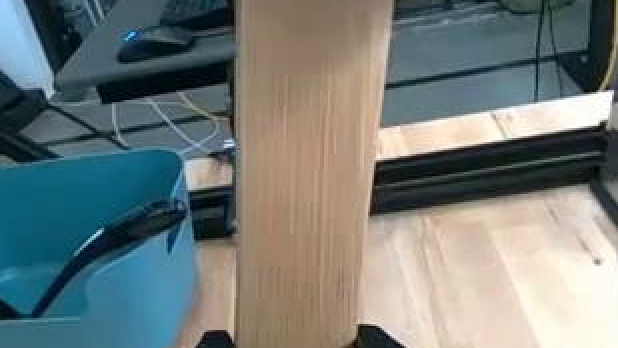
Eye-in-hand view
| lens-to-pixel (73,231) distance | 64.5 centimetres. |
| distance camera to pixel (483,271) | 57.5 centimetres. |
| camera-to-pixel (265,131) distance | 9.0 centimetres. |
| pixel (603,17) z-depth | 266.6 centimetres. |
| pixel (603,17) distance from pixel (43,5) | 270.0 centimetres. |
| pixel (43,5) distance to camera | 348.2 centimetres. |
